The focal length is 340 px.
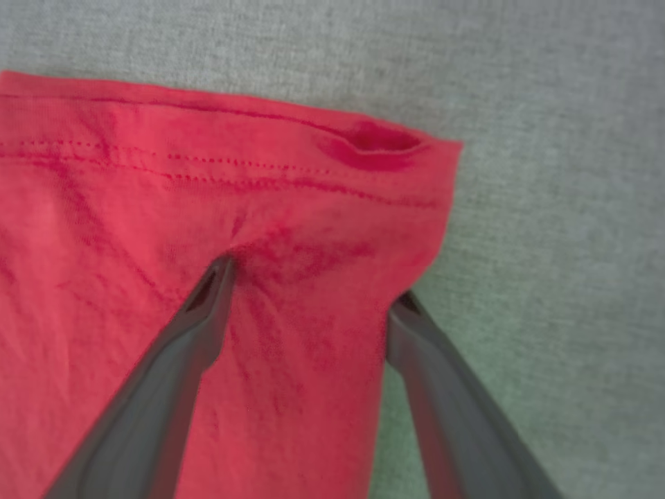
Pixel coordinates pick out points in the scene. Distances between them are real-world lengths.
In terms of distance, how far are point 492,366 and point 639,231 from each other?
54 mm

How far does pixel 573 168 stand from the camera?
96 mm

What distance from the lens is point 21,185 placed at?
9.8 cm

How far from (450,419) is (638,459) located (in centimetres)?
8.7

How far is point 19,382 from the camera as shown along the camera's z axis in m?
0.105

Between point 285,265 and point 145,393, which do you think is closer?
point 145,393

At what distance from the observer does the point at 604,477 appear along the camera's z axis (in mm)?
107

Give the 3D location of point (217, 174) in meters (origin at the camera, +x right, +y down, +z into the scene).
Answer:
(-0.034, -0.022, 0.095)

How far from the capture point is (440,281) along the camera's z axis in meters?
0.104

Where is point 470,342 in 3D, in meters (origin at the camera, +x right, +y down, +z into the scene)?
(0.040, 0.027, 0.105)

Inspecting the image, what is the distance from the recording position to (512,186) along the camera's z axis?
99 mm

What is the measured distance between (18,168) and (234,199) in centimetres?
7.5

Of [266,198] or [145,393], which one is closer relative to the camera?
[145,393]

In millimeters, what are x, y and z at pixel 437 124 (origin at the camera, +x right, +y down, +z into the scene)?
(29, -35, 97)

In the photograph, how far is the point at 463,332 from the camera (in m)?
0.105

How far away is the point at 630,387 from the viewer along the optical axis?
101 millimetres

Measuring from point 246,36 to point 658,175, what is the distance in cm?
11.9

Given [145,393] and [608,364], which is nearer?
[145,393]

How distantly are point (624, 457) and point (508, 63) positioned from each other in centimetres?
11.9

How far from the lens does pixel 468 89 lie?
0.094 m

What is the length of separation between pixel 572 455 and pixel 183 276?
12.9 cm
